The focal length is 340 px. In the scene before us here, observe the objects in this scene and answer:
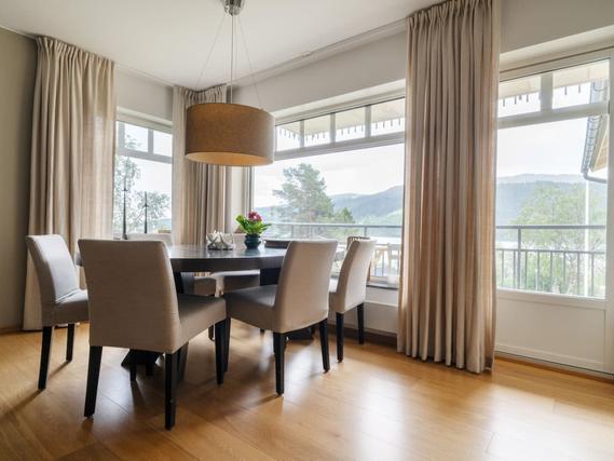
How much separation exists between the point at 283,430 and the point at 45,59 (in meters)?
3.67

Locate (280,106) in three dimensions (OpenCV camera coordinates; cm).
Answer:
(-30, -136, 371)

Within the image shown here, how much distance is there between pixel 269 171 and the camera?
4.26 m

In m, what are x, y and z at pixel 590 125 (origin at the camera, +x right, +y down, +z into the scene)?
(1.93, -0.71, 2.28)

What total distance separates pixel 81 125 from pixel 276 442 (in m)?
3.35

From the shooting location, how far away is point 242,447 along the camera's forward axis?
1448 mm

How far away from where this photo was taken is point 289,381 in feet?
6.83

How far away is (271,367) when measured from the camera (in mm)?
2297

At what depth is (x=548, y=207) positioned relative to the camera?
96.3 inches

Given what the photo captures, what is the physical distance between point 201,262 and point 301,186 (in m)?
2.51

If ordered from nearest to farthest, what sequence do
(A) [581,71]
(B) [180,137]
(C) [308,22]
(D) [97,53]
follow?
(A) [581,71] < (C) [308,22] < (D) [97,53] < (B) [180,137]

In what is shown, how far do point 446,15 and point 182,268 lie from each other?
2532 mm

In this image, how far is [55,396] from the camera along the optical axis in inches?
72.4

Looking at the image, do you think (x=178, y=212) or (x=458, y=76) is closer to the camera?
(x=458, y=76)

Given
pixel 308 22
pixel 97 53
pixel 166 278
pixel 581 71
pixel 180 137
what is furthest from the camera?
pixel 180 137

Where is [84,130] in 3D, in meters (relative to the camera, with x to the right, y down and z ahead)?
(-2.18, -0.99, 3.34)

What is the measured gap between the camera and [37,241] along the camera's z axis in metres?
1.95

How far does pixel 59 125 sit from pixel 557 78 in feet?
13.5

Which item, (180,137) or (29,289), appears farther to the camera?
(180,137)

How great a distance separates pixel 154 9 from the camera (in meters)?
2.62

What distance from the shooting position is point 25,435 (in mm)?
1504

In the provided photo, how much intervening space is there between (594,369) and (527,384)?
0.50 m

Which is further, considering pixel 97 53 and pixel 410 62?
pixel 97 53
